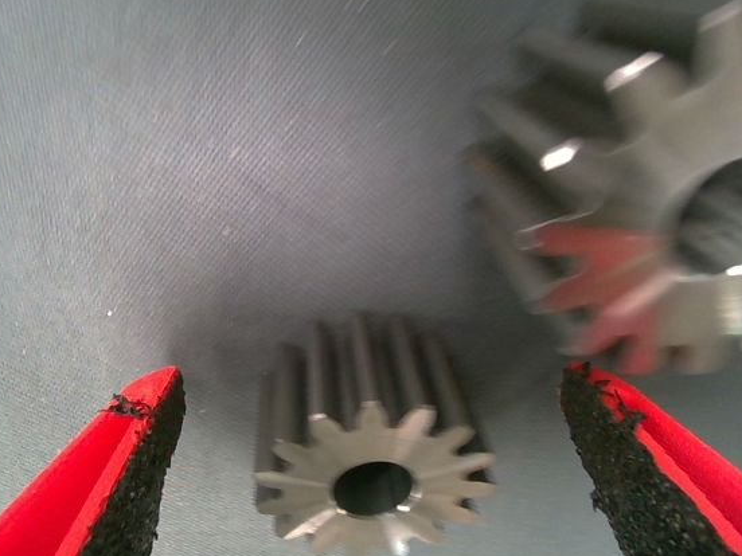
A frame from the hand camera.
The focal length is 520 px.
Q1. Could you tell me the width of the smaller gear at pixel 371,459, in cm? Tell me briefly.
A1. About 4.1 centimeters, judging by the image.

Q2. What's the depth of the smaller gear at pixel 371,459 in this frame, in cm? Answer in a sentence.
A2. The smaller gear at pixel 371,459 sits about 8.5 centimeters away.

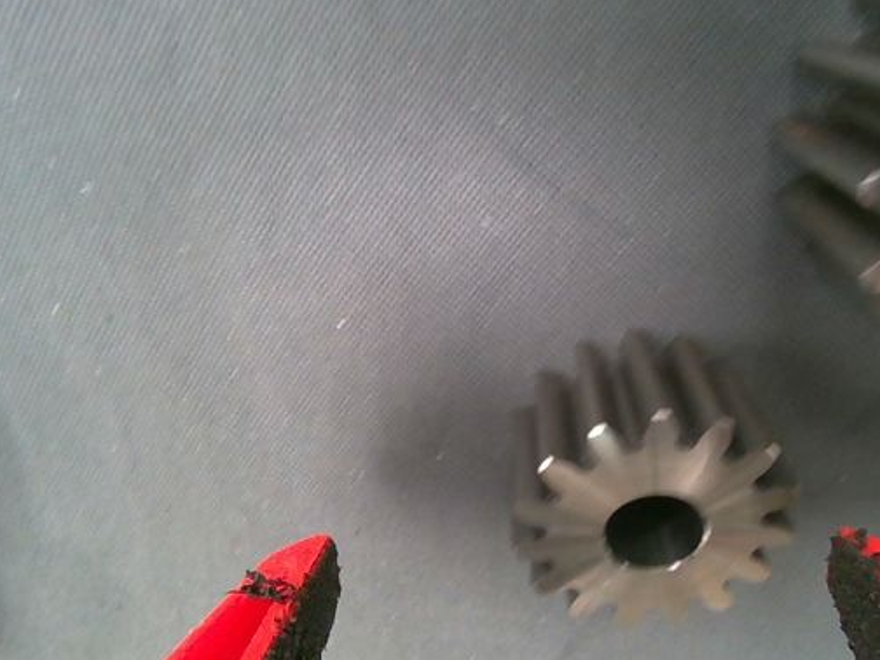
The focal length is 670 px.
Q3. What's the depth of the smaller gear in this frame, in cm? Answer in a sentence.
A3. The smaller gear sits about 9.5 centimeters away.

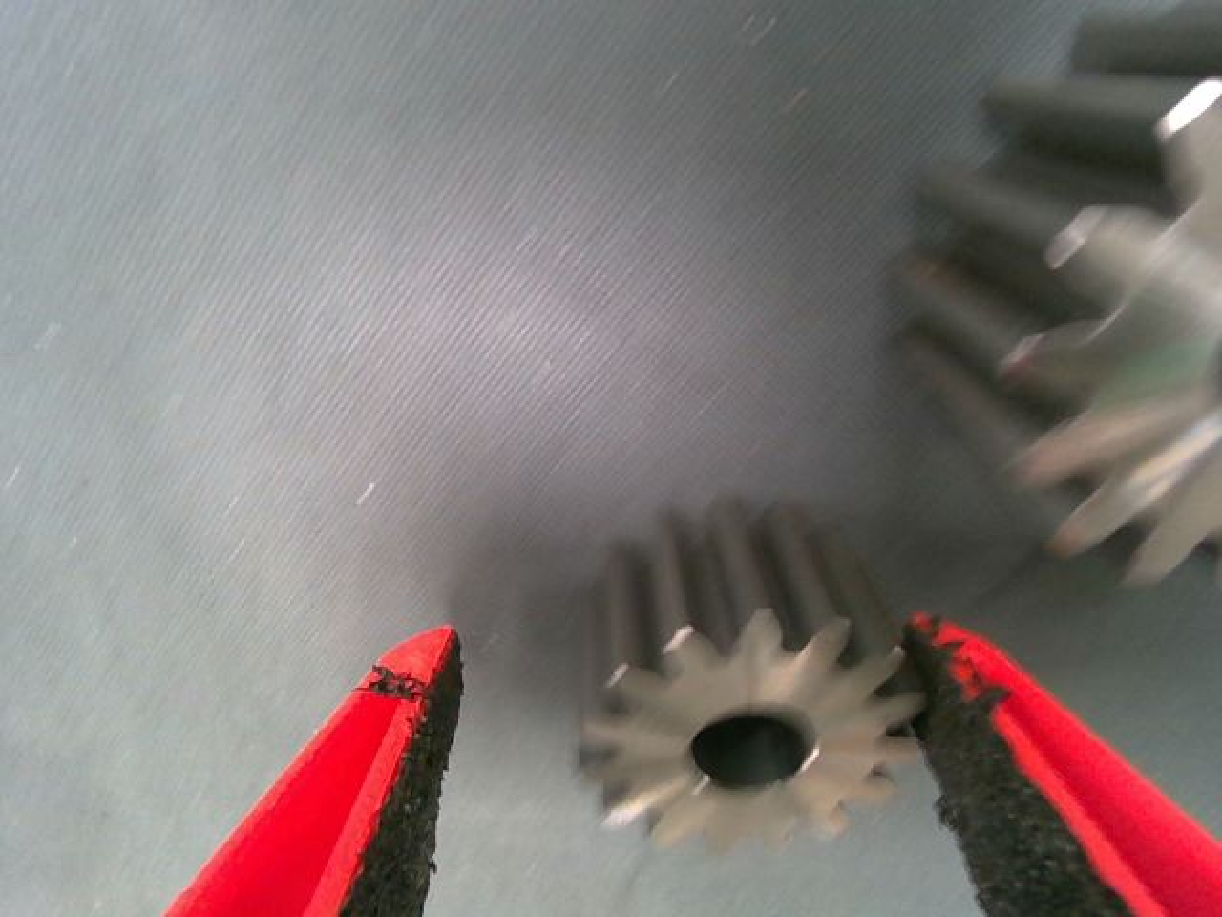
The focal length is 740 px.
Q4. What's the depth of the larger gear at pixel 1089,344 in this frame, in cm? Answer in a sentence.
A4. The larger gear at pixel 1089,344 sits about 6.0 centimeters away.

